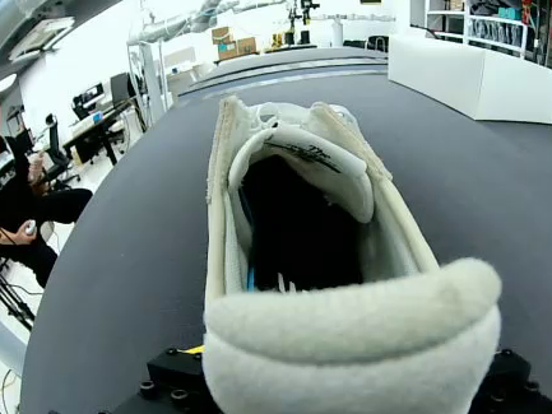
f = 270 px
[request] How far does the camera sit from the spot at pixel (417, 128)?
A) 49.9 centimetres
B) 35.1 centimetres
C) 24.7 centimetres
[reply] B) 35.1 centimetres
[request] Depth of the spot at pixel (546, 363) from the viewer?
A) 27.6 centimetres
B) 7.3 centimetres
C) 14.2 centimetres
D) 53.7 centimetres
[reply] B) 7.3 centimetres
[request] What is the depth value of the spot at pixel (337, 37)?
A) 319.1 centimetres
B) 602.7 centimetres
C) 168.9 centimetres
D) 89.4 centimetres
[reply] A) 319.1 centimetres
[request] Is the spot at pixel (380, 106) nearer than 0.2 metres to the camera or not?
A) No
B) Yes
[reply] A) No
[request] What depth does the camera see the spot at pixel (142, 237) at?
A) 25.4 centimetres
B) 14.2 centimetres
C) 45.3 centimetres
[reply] A) 25.4 centimetres
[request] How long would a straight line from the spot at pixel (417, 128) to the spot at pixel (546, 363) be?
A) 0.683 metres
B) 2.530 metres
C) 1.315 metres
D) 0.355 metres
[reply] D) 0.355 metres
